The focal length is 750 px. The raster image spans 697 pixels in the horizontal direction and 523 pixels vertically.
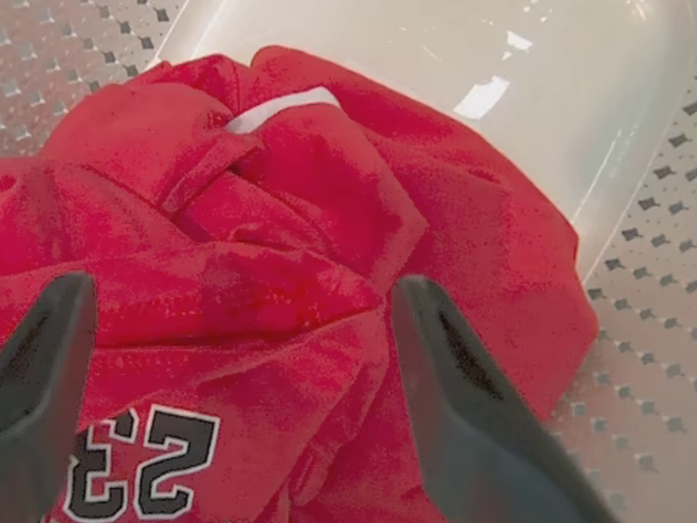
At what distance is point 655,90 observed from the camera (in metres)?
0.319

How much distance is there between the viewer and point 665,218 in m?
0.298

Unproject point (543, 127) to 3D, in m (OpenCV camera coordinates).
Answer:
(0.077, -0.054, 0.318)

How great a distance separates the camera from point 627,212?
0.318 meters

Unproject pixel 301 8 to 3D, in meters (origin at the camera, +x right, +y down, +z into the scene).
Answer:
(-0.020, -0.105, 0.310)

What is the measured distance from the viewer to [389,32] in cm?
31.5

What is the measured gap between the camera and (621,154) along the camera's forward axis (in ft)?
1.051

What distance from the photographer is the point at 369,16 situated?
0.314m

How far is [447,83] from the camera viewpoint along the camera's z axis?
316mm

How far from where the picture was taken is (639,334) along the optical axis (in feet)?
0.899

